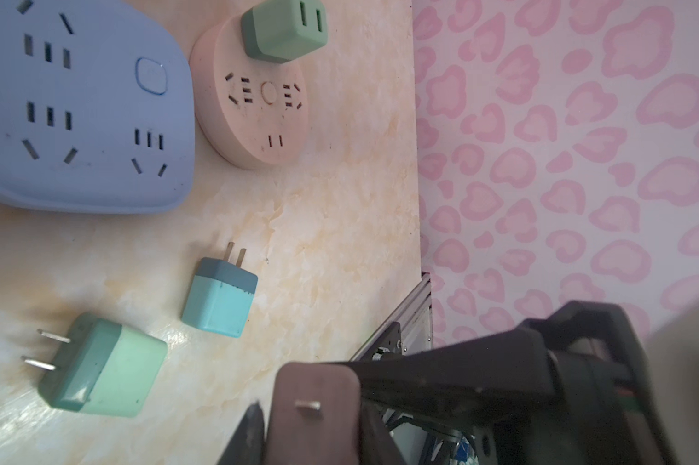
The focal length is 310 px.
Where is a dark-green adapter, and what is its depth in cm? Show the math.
Pixel: (284, 22)
Opposite edges: (244, 46), (324, 8)
Span in the image = sqrt((324 - 244)^2 + (46 - 8)^2) = 89 px
Physical span ≈ 6.0 cm
Depth = focal length * physical span / span in the image = 310 * 6.0 / 89 = 20.9 cm
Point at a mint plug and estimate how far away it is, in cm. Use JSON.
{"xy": [102, 367], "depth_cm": 15.4}
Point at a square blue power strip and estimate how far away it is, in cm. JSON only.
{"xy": [70, 91], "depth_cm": 13.7}
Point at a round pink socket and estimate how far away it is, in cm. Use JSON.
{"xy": [257, 100], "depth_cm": 22.7}
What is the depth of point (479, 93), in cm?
58.1
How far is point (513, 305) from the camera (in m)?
0.625
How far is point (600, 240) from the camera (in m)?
0.527
